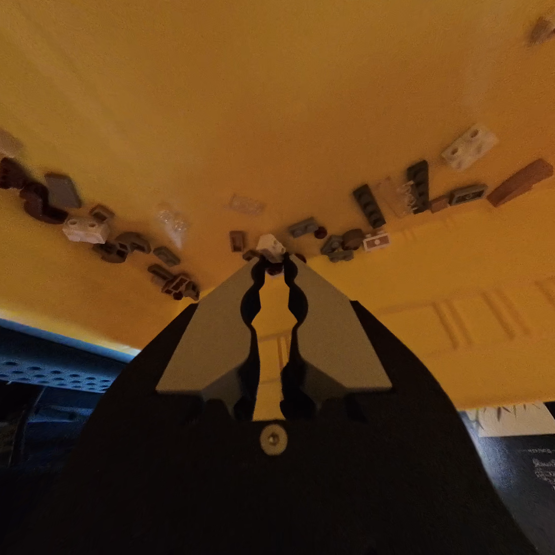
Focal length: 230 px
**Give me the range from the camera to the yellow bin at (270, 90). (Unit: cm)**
The camera is 8.4 centimeters from the yellow bin at (270, 90).

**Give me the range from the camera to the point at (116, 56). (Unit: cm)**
The camera is 7.4 centimeters from the point at (116, 56).

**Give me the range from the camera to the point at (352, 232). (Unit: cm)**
The camera is 14.6 centimeters from the point at (352, 232).

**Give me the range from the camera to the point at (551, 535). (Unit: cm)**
The camera is 16.8 centimeters from the point at (551, 535).

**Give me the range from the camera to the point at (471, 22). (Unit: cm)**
The camera is 7.4 centimeters from the point at (471, 22).

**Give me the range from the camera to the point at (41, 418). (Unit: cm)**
The camera is 123.2 centimeters from the point at (41, 418).

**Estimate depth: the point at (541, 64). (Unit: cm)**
Approximately 8.4 centimeters.

